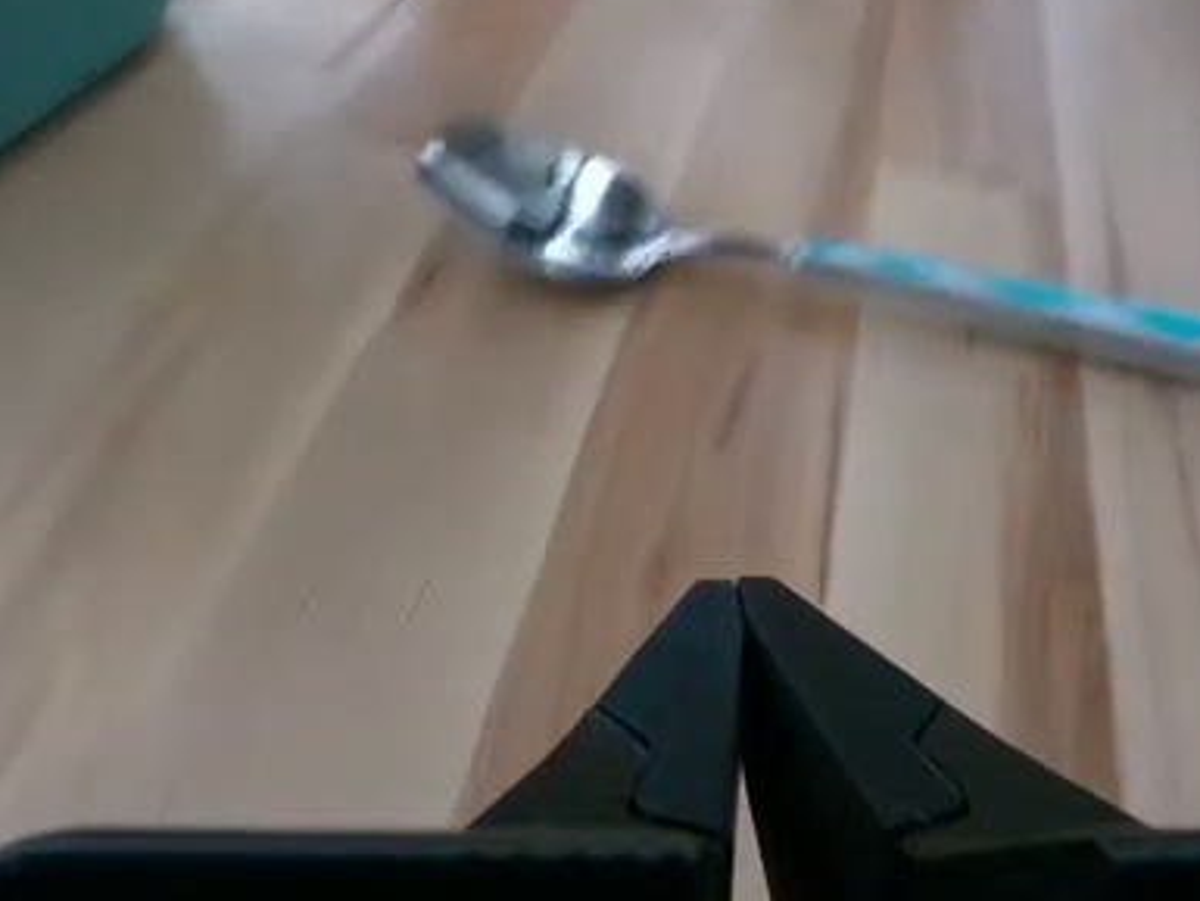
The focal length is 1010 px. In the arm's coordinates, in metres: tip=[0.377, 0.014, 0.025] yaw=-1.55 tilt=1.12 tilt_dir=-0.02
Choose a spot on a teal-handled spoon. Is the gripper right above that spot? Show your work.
Teal-handled spoon: pixel (899, 275)
Going straight down, the gripper lands at: (703, 783)
Error right in the picture ≈ 0.040 m
Error up in the picture ≈ 0.102 m
Picture right, in the arm's axes = (cos(yaw), sin(yaw)) = (cos(-1.55), sin(-1.55)) = (0.021, -1.000)
Picture up, in the arm's axes = (-sin(yaw), cos(yaw)) = (1.000, 0.021)
Move = error right × picture right + error up × picture up = 0.040 × (0.021, -1.000) + 0.102 × (1.000, 0.021) = (0.103, -0.038) m
Target = tip + move = (0.377, 0.014) + (0.103, -0.038) = (0.480, -0.024) m
Distance to move = √(0.103² + (-0.038)²) = 0.110 m
Lined up (within 0.02 m)? 0.110 ≥ 0.02, so no
